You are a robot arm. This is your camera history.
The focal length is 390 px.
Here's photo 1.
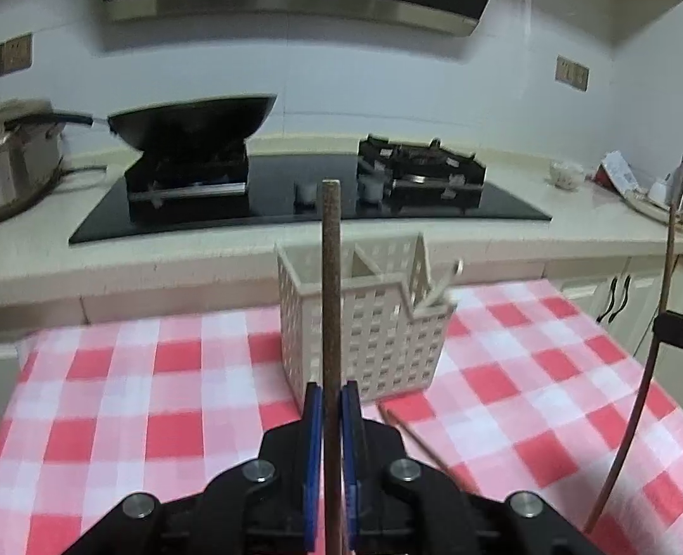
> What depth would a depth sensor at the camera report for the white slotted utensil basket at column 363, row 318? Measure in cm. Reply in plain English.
I'd estimate 31.2 centimetres.
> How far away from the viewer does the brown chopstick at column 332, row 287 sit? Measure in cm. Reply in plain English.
11.6 centimetres or so.
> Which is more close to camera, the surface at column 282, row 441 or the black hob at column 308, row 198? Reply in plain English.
Should be the surface at column 282, row 441.
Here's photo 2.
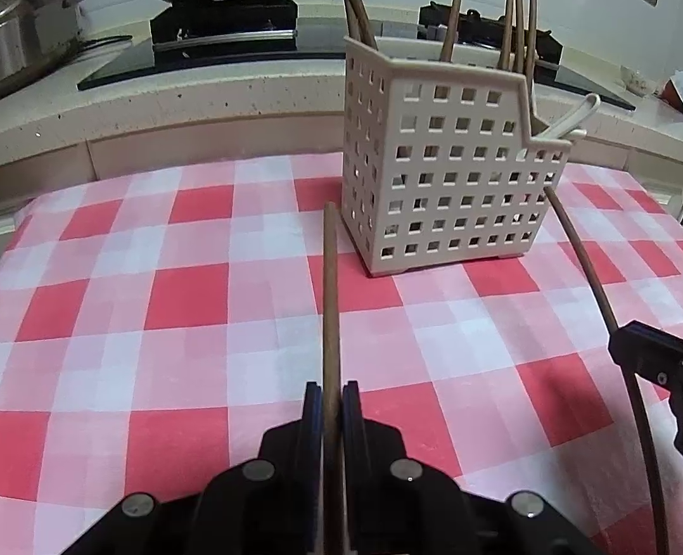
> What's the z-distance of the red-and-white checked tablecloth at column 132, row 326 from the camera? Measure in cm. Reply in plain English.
Approximately 22.7 centimetres.
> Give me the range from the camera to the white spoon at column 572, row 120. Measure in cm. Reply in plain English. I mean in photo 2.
That's 21.2 centimetres.
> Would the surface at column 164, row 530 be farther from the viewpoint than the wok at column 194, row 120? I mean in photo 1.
No
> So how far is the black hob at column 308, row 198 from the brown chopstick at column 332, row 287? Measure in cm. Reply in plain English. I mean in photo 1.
Somewhere around 45.7 centimetres.
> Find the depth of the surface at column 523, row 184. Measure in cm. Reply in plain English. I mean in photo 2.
24.3 centimetres, roughly.
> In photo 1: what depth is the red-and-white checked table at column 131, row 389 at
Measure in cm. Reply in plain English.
Estimated at 36.2 centimetres.
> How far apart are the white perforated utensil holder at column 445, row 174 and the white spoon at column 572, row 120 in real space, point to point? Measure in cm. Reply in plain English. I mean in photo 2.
About 10.2 centimetres.
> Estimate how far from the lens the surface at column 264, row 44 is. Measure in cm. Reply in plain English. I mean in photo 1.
About 83.3 centimetres from the camera.
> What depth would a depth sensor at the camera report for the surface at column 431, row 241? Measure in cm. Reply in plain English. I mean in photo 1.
Maybe 50.9 centimetres.
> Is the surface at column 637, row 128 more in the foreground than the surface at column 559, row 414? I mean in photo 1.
No
